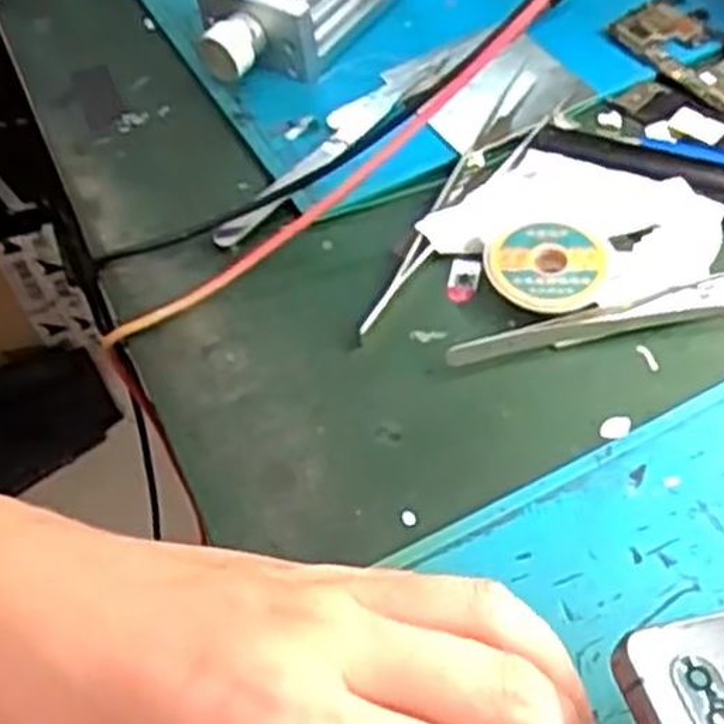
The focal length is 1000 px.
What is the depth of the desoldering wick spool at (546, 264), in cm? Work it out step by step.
Edges: (483, 269), (609, 269)
True size ~ 4.4 cm
Size in pixels = 609 - 483 = 126 px
Depth = focal length * true size / size in pixels = 1000 * 4.4 / 126 = 34.9 cm
